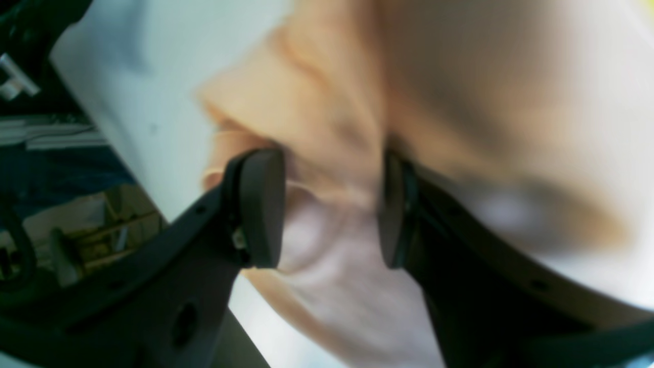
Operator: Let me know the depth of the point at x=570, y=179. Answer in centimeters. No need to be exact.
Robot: 8 cm
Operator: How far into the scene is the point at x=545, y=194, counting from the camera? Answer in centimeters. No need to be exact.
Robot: 9 cm
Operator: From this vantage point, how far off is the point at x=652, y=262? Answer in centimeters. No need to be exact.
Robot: 7 cm
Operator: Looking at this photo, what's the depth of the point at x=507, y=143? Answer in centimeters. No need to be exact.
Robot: 9 cm
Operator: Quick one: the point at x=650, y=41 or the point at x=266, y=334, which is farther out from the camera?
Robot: The point at x=266, y=334
